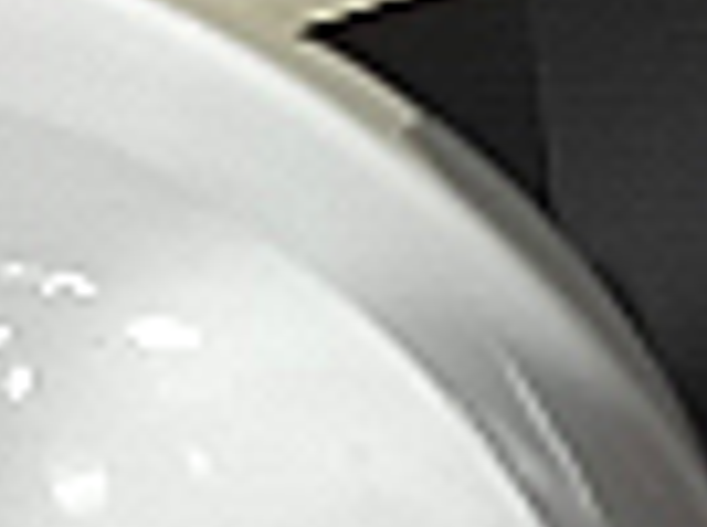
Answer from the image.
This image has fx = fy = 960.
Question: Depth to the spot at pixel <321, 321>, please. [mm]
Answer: 165 mm.

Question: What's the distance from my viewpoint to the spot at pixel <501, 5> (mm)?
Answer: 519 mm.

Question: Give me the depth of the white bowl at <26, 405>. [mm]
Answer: 181 mm.

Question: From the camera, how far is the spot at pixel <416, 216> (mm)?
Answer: 109 mm.

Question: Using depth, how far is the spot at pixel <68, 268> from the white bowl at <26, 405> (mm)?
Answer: 28 mm.

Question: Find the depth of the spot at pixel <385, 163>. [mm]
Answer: 109 mm.

